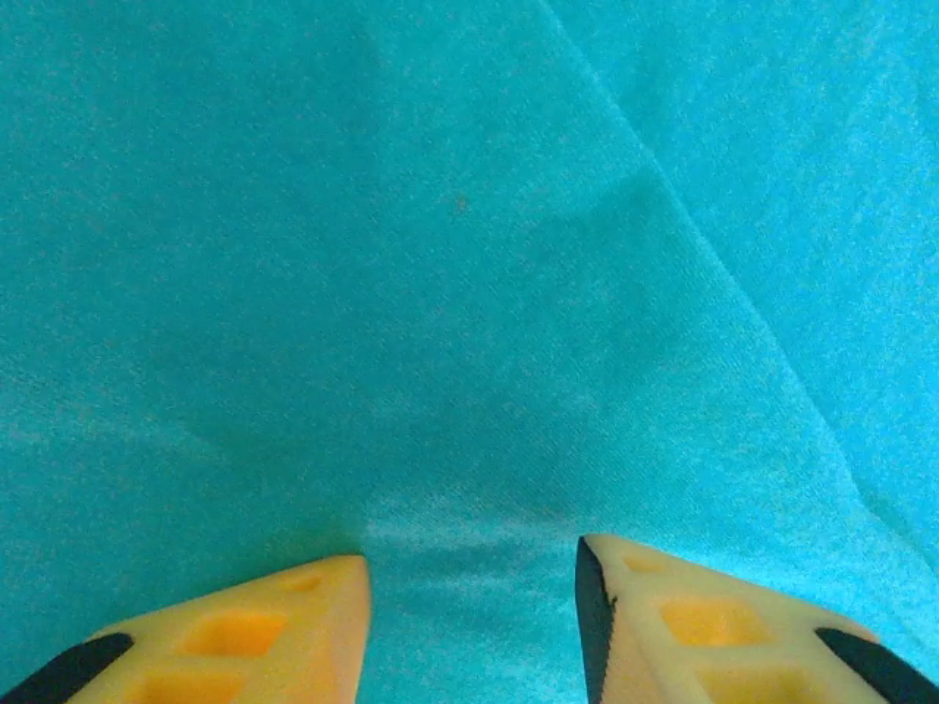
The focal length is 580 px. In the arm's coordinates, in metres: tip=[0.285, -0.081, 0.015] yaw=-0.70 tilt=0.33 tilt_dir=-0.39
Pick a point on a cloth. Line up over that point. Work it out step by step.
Cloth: pixel (442, 294)
Going straight down, the gripper lands at: (461, 550)
Gap right in the picture: about -0.002 m
Gap up in the picture: about 0.046 m
Picture right, in the arm's axes = (cos(yaw), sin(yaw)) = (cos(-0.70), sin(-0.70)) = (0.765, -0.644)
Picture up, in the arm's axes = (-sin(yaw), cos(yaw)) = (0.644, 0.765)
Move = gap right * picture right + gap up * picture up = -0.002 * (0.765, -0.644) + 0.046 * (0.644, 0.765) = (0.028, 0.036) m
Target = tip + move = (0.285, -0.081) + (0.028, 0.036) = (0.313, -0.045) m
Distance to move = sqrt(0.028^2 + 0.036^2) = 0.046 m
Lined up before the move (within 0.02 m)? 0.046 >= 0.02, so no
